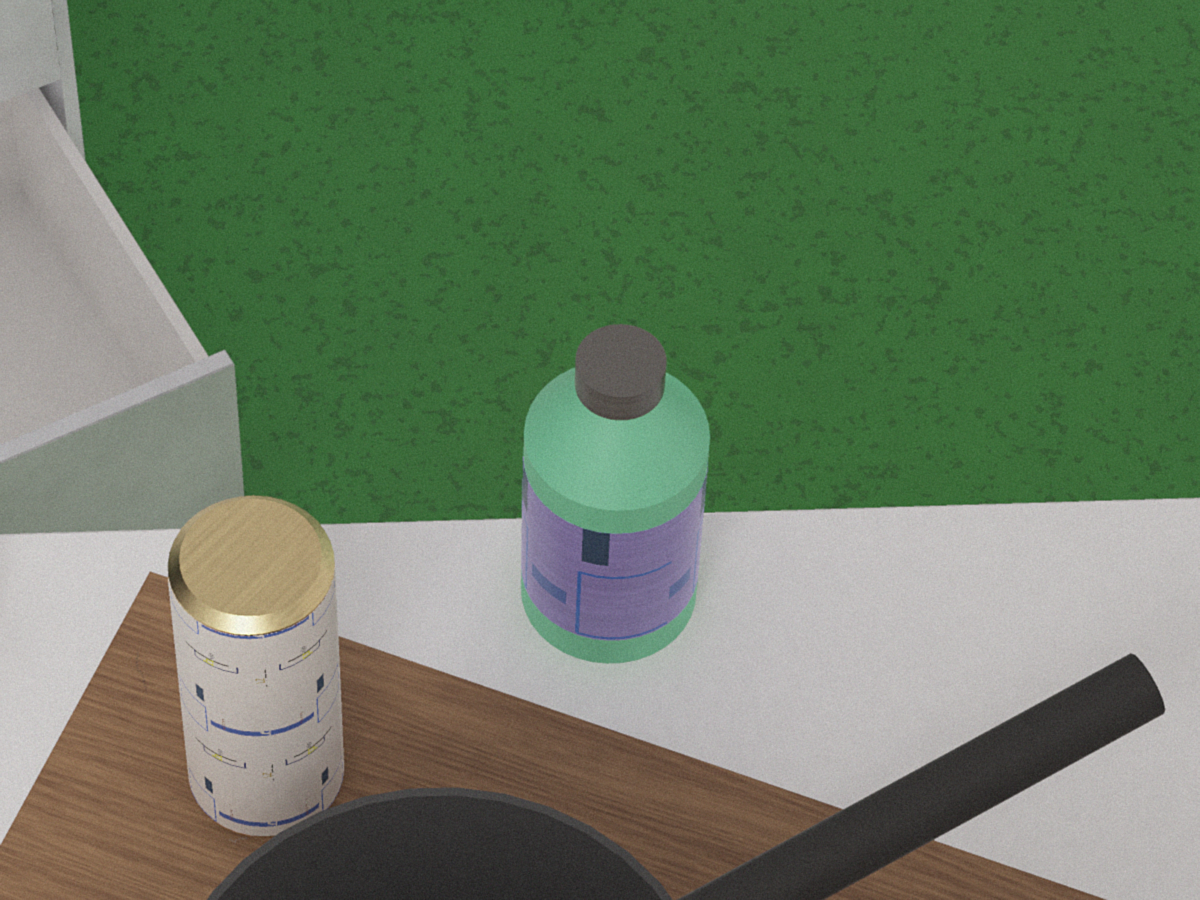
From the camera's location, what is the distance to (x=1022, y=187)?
8.488 feet

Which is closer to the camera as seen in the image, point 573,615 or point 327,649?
point 327,649

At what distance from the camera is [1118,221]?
257.3cm

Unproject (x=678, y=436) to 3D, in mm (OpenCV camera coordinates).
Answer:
(26, -4, 1353)

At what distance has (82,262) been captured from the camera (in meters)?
2.48

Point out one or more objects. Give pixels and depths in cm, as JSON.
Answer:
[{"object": "can", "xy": [258, 663], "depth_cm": 128.9}]

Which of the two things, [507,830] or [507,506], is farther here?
[507,506]

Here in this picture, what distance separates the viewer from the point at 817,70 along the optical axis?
2.64 meters

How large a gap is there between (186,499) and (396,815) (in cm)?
109.0

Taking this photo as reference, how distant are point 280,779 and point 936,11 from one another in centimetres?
142.0

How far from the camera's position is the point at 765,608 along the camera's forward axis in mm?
1443

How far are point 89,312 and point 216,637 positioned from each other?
1.24m

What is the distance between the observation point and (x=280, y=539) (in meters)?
1.29

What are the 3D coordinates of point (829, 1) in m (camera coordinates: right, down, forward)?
(0.151, -0.295, 2.675)

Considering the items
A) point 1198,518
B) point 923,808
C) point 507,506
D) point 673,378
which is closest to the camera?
point 923,808

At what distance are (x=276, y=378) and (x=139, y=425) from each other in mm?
212

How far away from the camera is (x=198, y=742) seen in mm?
1344

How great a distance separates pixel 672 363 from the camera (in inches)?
98.33
